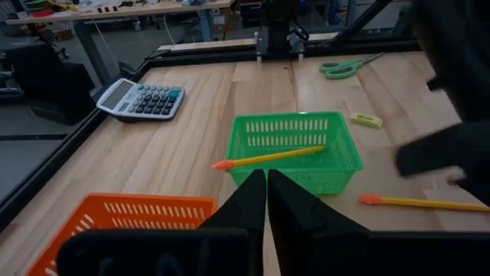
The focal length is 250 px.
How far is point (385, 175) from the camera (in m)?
0.321
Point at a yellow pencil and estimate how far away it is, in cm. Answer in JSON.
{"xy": [225, 165], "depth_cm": 28.0}
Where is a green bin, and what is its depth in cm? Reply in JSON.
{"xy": [266, 133], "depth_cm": 37.3}
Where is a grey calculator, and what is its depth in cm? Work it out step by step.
Position in the image: (135, 102)
Edge pixels: (101, 96), (178, 108)
Size in the image = sqrt((178 - 101)^2 + (108 - 96)^2) = 78 px
Actual size: about 15.0 cm
Depth = focal length * actual size / size in the image = 250 * 15.0 / 78 = 48.1 cm
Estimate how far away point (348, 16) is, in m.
2.161
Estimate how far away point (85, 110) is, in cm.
215.6
